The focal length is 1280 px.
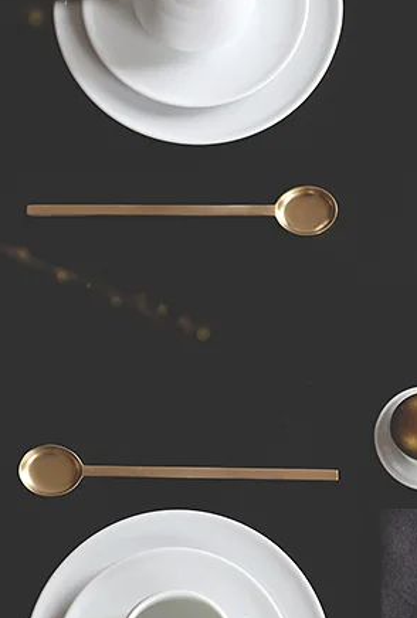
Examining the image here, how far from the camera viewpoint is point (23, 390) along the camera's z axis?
995 millimetres

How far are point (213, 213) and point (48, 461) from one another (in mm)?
237

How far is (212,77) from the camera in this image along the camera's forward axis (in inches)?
39.8

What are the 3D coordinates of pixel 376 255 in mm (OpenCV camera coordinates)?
(135, -42, 1028)

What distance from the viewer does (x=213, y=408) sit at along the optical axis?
0.99 meters

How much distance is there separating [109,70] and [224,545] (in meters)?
0.38

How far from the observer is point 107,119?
105 centimetres

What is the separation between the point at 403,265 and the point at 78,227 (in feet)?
0.86

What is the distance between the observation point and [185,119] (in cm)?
102

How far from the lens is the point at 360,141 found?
1.05 m

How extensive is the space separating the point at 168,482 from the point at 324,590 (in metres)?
0.14

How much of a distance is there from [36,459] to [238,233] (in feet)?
0.79

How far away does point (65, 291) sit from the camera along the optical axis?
101 centimetres

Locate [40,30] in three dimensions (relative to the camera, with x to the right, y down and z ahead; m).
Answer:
(-0.14, -0.23, 1.06)

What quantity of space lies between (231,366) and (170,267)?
9cm

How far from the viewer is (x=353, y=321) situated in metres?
1.01

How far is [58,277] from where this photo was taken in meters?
1.02

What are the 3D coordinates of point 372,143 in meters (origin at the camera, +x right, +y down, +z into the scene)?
(0.13, -0.13, 1.05)
